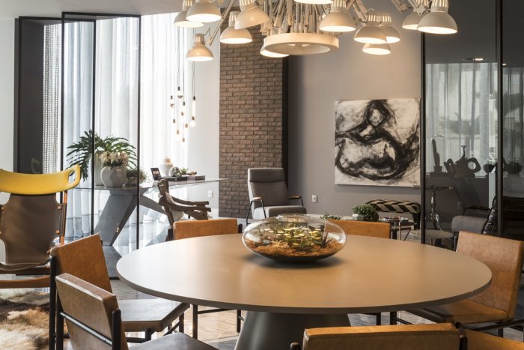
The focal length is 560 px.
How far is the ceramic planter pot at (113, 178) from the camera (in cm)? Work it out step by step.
Edges: (100, 177), (126, 177)
Physical size ≈ 23.8 cm
Size in the image = 126 - 100 = 26 px
Distance from the camera = focal length * physical size / size in the image = 560 * 23.8 / 26 = 512.6 cm
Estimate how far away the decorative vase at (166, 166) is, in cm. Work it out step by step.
Edges: (166, 156), (166, 176)
Physical size ≈ 29.3 cm
Size in the image = 176 - 156 = 20 px
Distance from the camera = focal length * physical size / size in the image = 560 * 29.3 / 20 = 820.4 cm
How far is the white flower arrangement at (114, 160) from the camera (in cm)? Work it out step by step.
Edges: (99, 157), (128, 158)
Physical size ≈ 26.3 cm
Size in the image = sqrt((128 - 99)^2 + (158 - 157)^2) = 29 px
Distance from the camera = focal length * physical size / size in the image = 560 * 26.3 / 29 = 507.9 cm
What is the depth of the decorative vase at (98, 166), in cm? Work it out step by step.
Edges: (97, 150), (99, 186)
Physical size ≈ 31.4 cm
Size in the image = sqrt((99 - 97)^2 + (186 - 150)^2) = 36 px
Distance from the camera = focal length * physical size / size in the image = 560 * 31.4 / 36 = 488.4 cm
